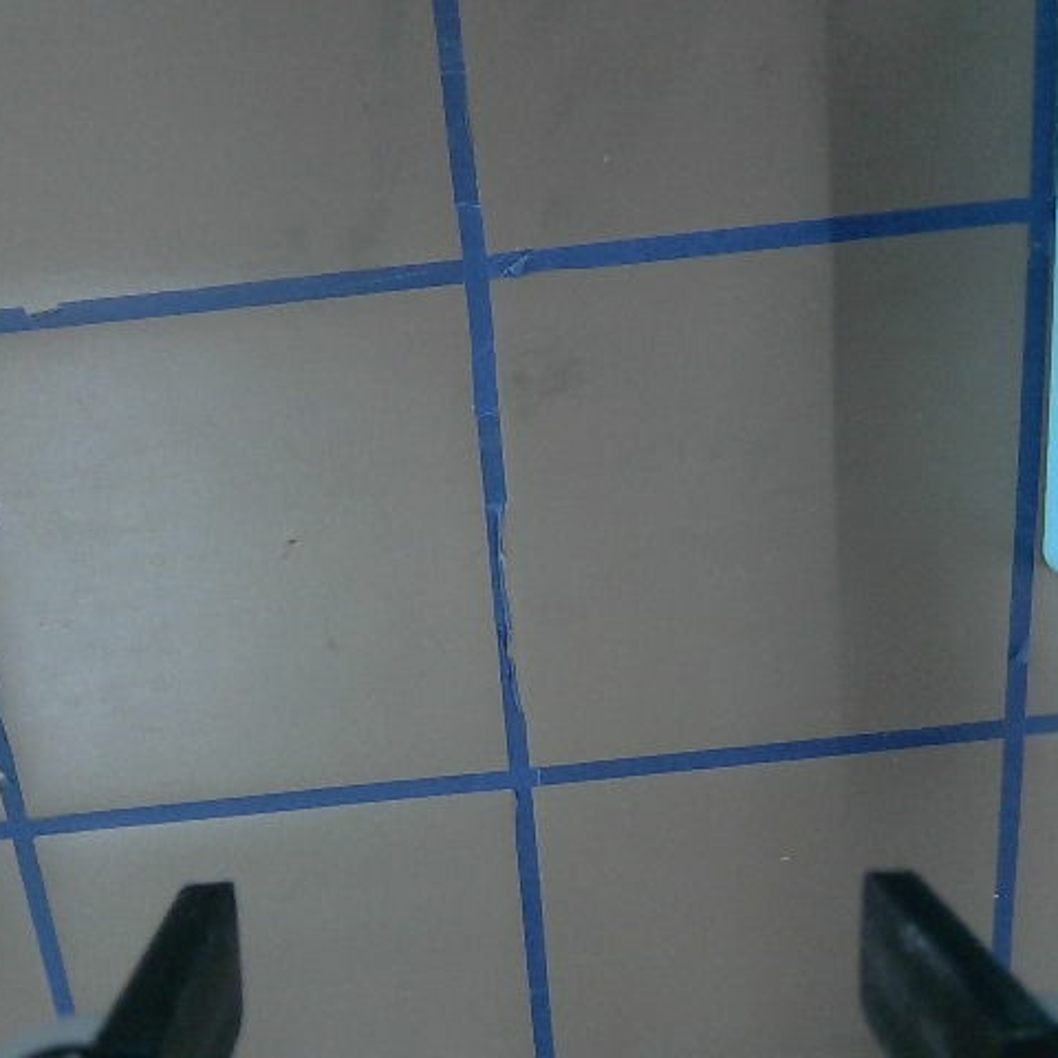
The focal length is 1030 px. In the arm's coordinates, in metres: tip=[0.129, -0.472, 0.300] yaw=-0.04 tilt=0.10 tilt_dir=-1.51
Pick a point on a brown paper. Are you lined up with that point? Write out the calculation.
Brown paper: at (486, 554)
Going straight down, the gripper lands at: (487, 515)
Error right in the picture ~ -0.001 m
Error up in the picture ~ -0.018 m
Picture right, in the arm's axes = (cos(yaw), sin(yaw)) = (cos(-0.04), sin(-0.04)) = (0.999, -0.040)
Picture up, in the arm's axes = (-sin(yaw), cos(yaw)) = (0.040, 0.999)
Move = error right * picture right + error up * picture up = -0.001 * (0.999, -0.040) + (-0.018) * (0.040, 0.999) = (-0.002, -0.018) m
New position = tip + move = (0.129, -0.472) + (-0.002, -0.018) = (0.127, -0.490) m
Length of the move = sqrt((-0.002)**2 + (-0.018)**2) = 0.018 m
Lined up (within 0.02 m)? 0.018 < 0.02, so yes
